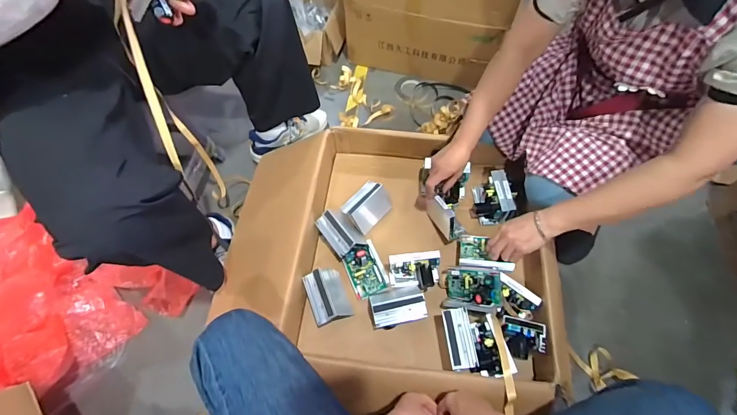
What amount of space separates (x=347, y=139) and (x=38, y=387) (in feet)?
3.034

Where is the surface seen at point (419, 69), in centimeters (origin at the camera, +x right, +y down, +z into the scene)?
(18.3, -49.7, 131.3)

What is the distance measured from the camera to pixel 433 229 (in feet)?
2.979

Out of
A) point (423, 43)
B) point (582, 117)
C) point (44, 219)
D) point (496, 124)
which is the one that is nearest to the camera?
point (44, 219)

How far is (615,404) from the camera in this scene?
0.514 m

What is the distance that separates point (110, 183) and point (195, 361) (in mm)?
316

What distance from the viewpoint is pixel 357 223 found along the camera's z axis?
2.893ft

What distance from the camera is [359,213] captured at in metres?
0.873

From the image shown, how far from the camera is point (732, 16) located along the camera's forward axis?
1.614 feet

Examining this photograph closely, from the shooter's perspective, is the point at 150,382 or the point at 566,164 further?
the point at 150,382

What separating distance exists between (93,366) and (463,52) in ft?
4.588

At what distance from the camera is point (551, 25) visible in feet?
2.214

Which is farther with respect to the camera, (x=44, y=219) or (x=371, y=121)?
(x=371, y=121)

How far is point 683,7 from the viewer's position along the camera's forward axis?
0.538m

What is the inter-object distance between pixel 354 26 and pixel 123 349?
3.967 ft

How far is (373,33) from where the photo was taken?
1255 millimetres

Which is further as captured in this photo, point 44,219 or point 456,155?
point 456,155

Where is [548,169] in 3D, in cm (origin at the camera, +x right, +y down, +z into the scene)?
(35.9, -7.5, 72.4)

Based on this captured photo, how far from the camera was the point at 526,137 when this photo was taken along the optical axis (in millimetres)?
776

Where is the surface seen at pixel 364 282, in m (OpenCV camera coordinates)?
(-0.010, 0.172, 0.835)

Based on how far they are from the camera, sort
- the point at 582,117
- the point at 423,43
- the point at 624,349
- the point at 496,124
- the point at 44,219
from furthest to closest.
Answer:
the point at 423,43 > the point at 624,349 > the point at 496,124 > the point at 582,117 > the point at 44,219

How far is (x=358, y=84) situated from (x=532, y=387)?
1.094 meters

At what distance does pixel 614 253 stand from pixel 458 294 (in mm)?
535
